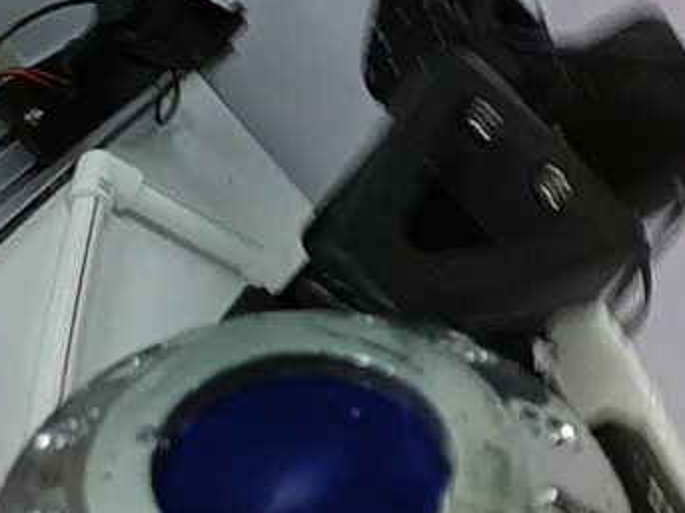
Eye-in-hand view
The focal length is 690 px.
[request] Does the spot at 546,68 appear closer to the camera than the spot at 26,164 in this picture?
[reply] yes
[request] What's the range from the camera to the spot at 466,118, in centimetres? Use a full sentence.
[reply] In this image, the depth of the spot at 466,118 is roughly 14.4 cm.
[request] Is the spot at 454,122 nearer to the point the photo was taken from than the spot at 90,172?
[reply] yes
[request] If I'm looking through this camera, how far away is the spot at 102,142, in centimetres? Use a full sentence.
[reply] In this image, the depth of the spot at 102,142 is roughly 53.3 cm.
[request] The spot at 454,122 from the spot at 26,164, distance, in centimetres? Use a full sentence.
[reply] The 3D distance between the spot at 454,122 and the spot at 26,164 comes to 40.1 cm.
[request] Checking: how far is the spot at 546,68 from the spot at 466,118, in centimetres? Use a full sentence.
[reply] The spot at 546,68 and the spot at 466,118 are 9.9 cm apart.
